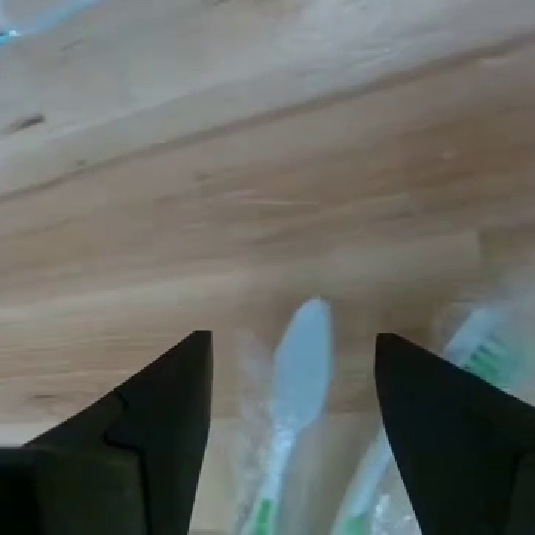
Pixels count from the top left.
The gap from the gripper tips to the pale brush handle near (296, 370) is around 0.02 meters.
